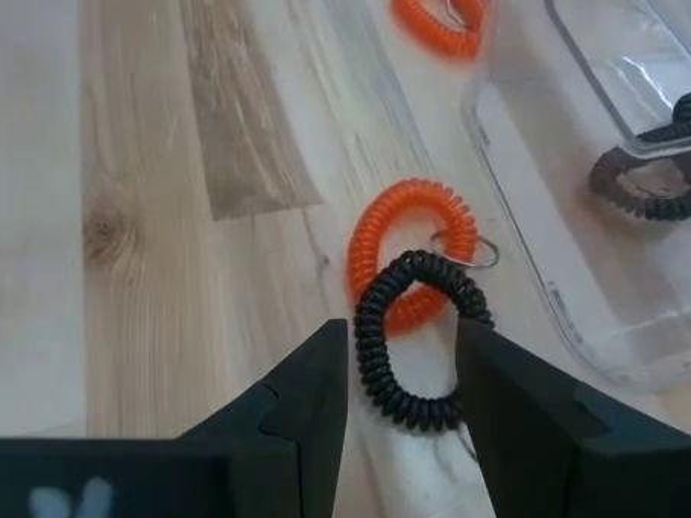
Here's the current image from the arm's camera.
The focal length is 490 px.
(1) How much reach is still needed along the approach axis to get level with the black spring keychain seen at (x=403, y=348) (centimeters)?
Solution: 4.4 cm
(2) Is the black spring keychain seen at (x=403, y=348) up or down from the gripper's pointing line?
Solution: Down
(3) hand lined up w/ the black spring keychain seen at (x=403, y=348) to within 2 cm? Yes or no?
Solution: No
